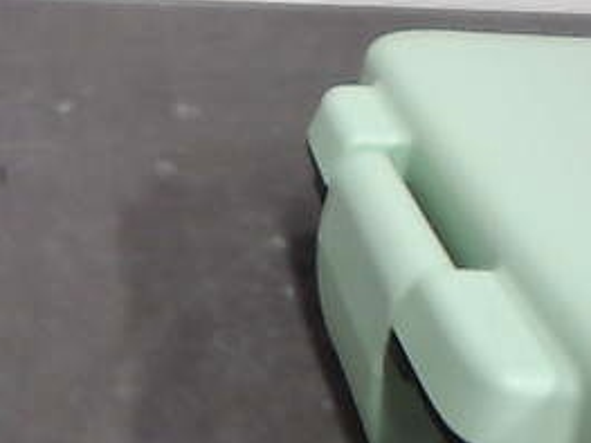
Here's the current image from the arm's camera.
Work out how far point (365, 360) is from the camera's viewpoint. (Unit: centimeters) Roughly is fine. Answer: Point (365, 360) sits about 30 cm away.
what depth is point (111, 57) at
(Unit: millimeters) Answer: It's roughly 592 mm from the lens.
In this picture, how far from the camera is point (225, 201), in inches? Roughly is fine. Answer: The camera is 18 in from point (225, 201).
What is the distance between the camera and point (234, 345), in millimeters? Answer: Roughly 358 mm.
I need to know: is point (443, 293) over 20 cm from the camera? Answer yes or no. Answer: yes
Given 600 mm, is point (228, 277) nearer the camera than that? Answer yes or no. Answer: yes
